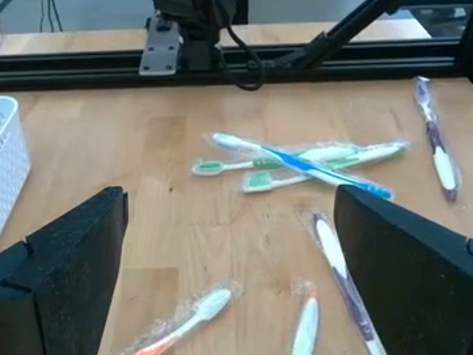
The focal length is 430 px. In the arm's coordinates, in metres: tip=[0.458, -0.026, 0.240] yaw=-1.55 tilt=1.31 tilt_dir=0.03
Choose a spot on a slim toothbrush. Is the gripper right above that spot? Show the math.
Slim toothbrush: pixel (308, 324)
Where the gripper would land: below the picture
Gap right in the picture ≈ 0.067 m
Gap up in the picture ≈ 0.094 m
Picture right, in the arm's axes = (cos(yaw), sin(yaw)) = (cos(-1.55), sin(-1.55)) = (0.021, -1.000)
Picture up, in the arm's axes = (-sin(yaw), cos(yaw)) = (1.000, 0.021)
Move = gap right × picture right + gap up × picture up = 0.067 × (0.021, -1.000) + 0.094 × (1.000, 0.021) = (0.095, -0.065) m
Goal = tip + move = (0.458, -0.026) + (0.095, -0.065) = (0.553, -0.091) m
Distance to move = √(0.095² + (-0.065)²) = 0.115 m
Lined up (within 0.02 m)? 0.115 ≥ 0.02, so no
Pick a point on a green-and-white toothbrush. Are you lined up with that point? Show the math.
Green-and-white toothbrush: pixel (258, 182)
Where the gripper would land: below the picture
Gap right in the picture ≈ 0.050 m
Gap up in the picture ≈ 0.243 m
Picture right, in the arm's axes = (cos(yaw), sin(yaw)) = (cos(-1.55), sin(-1.55)) = (0.021, -1.000)
Picture up, in the arm's axes = (-sin(yaw), cos(yaw)) = (1.000, 0.021)
Move = gap right × picture right + gap up × picture up = 0.050 × (0.021, -1.000) + 0.243 × (1.000, 0.021) = (0.244, -0.045) m
Goal = tip + move = (0.458, -0.026) + (0.244, -0.045) = (0.702, -0.071) m
Distance to move = √(0.244² + (-0.045)²) = 0.248 m
Lined up (within 0.02 m)? 0.248 ≥ 0.02, so no
